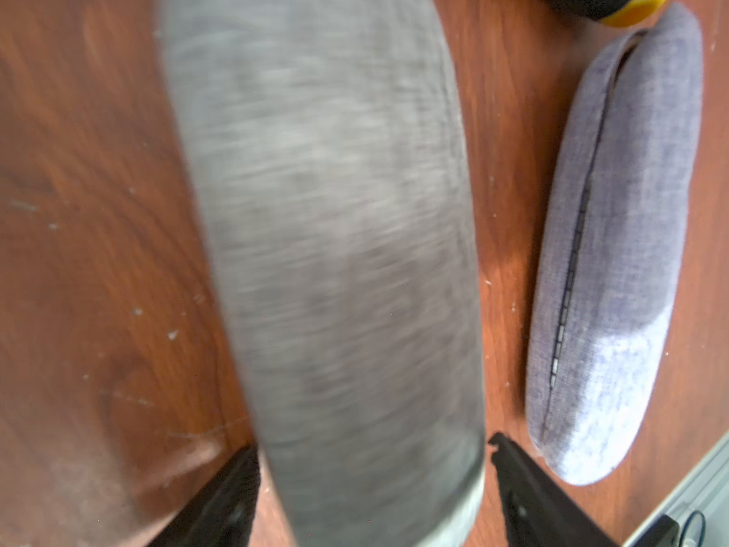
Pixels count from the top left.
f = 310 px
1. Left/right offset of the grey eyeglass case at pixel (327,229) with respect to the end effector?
left: 0.011 m
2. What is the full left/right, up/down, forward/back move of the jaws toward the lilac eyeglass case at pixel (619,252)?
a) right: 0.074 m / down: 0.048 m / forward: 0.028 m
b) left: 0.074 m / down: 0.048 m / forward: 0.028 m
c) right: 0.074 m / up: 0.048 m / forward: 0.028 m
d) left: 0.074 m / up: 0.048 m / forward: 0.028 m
c)
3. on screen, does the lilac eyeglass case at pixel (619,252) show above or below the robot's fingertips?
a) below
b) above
b)
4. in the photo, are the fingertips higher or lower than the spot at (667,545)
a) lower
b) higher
b)
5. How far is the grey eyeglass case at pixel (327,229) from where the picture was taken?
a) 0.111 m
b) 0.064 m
b)
